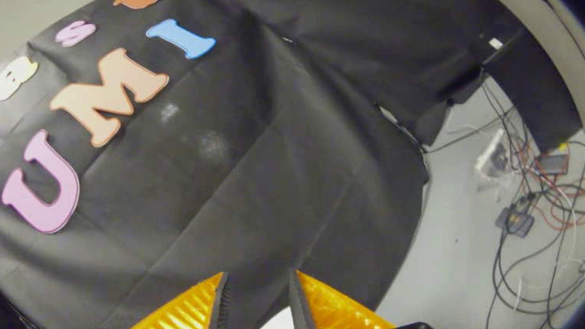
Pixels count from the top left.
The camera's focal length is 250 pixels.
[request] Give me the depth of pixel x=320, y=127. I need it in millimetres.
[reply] It's roughly 882mm from the lens.
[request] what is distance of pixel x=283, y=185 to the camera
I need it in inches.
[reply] It's 30in away.
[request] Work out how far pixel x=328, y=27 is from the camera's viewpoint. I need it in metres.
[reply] 0.90m.
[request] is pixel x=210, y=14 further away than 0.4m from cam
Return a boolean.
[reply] true
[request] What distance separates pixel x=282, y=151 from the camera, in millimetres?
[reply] Around 806mm.
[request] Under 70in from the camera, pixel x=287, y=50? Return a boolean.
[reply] true
